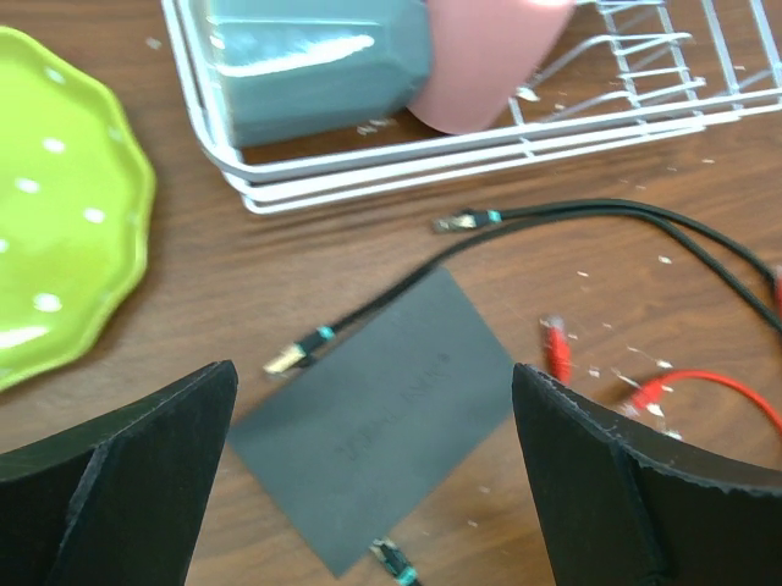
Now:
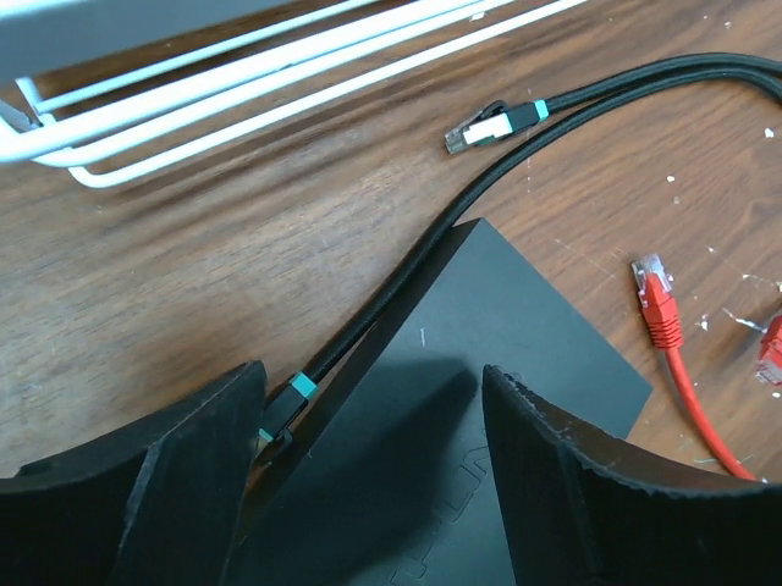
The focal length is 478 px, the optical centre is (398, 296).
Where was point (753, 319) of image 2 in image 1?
[635, 379]
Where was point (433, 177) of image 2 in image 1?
[423, 243]
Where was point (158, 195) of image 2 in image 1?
[278, 223]
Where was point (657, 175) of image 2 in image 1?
[573, 270]
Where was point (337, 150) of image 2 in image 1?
[373, 218]
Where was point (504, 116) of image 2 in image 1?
[471, 216]
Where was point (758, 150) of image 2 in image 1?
[654, 269]
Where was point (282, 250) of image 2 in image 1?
[332, 263]
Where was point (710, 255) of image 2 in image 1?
[606, 329]
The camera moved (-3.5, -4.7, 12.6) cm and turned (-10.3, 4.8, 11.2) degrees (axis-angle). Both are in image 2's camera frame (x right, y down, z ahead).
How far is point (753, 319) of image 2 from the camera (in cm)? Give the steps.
Same point in image 1: (635, 379)
Lens distortion: small
Without the rotation = (635, 379) rotated by (10.3, -4.8, -11.2) degrees = (589, 250)
Shift in x = 589 - 753 = -164 px
Pixels from centre = 589 - 398 = 191 px
Depth = (focal length * move right - pixels from centre * move ahead) / shift = (478 * (-3.5) - 191 * 12.6) / (-164) = (-1673 - 2406.6) / (-164) = -4079.6 / (-164) = 24.9 cm
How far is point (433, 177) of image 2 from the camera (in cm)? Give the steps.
Same point in image 1: (423, 243)
Lens distortion: small
Without the rotation = (423, 243) rotated by (10.3, -4.8, -11.2) degrees = (363, 154)
Shift in x = 363 - 433 = -70 px
Pixels from centre = 363 - 398 = -35 px
Depth = (focal length * move right - pixels from centre * move ahead) / shift = (478 * (-3.5) - (-35) * 12.6) / (-70) = (-1673 - (-441)) / (-70) = -1232 / (-70) = 17.6 cm
